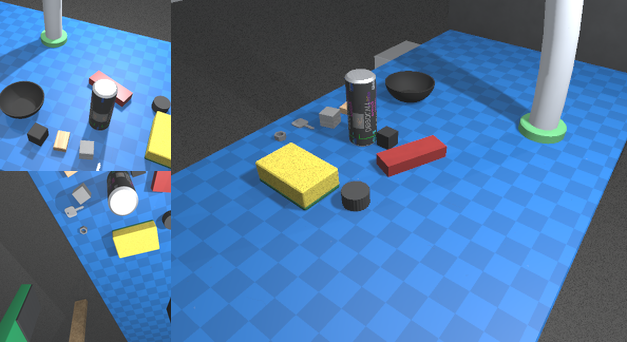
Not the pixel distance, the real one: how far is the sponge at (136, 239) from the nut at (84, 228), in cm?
14.2 cm

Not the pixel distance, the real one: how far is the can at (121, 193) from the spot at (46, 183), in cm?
21.4 cm

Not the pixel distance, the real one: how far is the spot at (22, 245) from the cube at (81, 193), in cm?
141.1 cm

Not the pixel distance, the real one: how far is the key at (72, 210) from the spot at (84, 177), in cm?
8.9 cm

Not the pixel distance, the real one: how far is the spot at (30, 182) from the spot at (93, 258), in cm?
102.5 cm

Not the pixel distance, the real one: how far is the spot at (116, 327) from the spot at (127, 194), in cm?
252.1 cm

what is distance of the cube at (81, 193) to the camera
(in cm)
40.2 cm

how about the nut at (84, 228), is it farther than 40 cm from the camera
Yep

